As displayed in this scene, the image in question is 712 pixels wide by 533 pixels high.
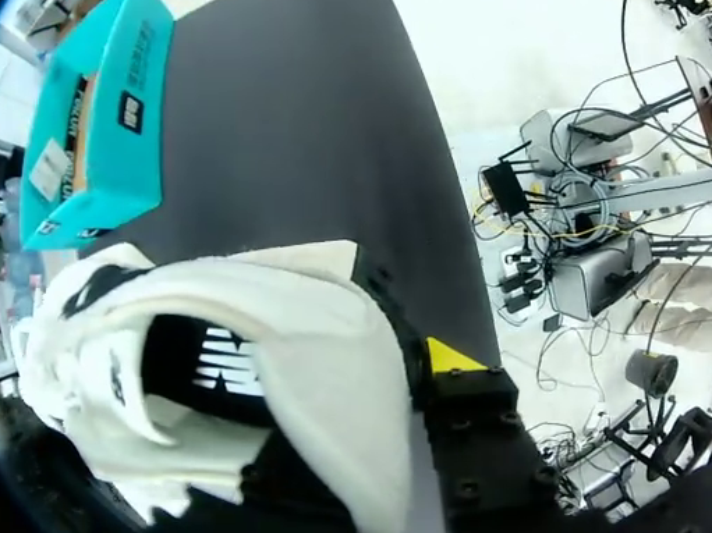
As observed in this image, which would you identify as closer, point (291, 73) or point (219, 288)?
point (219, 288)

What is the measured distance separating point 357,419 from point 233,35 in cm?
53.3

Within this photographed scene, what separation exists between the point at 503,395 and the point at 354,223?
30.0 cm

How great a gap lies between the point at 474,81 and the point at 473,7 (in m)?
0.543

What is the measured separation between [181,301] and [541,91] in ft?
5.119

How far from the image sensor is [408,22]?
1039mm

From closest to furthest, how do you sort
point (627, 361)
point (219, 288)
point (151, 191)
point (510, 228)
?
point (219, 288) → point (151, 191) → point (510, 228) → point (627, 361)

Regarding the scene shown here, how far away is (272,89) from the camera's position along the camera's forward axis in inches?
13.50

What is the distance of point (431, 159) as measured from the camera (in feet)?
1.120

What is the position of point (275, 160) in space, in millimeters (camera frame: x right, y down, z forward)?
(-107, -132, 351)

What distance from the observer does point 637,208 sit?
0.584m

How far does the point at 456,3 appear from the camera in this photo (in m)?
1.001

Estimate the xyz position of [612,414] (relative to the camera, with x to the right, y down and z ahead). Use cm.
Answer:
(151.5, 99.8, 111.8)

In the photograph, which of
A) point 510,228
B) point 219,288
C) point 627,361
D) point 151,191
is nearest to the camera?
point 219,288

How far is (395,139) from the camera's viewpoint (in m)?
0.341

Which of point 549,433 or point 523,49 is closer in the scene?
point 523,49

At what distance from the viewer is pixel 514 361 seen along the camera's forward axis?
1.121 metres

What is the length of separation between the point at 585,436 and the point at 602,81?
2.122 m

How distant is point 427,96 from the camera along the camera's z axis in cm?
33.5

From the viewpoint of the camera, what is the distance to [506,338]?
1114 mm

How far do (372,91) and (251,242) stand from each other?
253mm

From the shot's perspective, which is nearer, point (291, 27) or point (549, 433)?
point (291, 27)

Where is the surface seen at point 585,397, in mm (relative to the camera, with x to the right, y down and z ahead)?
(1204, 771, 1119)
